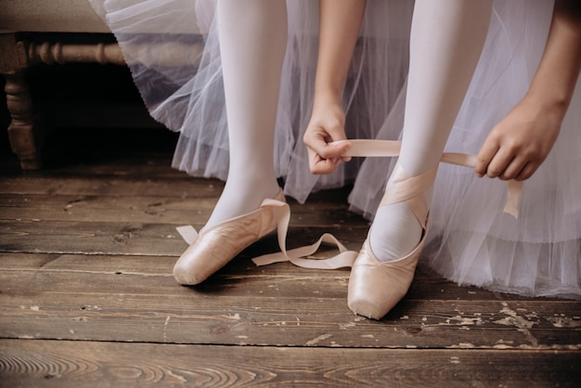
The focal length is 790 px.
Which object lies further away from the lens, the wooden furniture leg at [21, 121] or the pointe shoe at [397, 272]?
It would be the wooden furniture leg.
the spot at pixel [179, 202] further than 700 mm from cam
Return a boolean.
True
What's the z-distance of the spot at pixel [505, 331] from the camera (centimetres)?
Its depth is about 89.3 cm.
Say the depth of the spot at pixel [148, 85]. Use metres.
About 1.132 m.
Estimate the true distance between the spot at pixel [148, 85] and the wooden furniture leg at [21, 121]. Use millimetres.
About 268 mm, straight-line.
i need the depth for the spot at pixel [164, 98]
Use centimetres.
Roughly 114.4 cm.
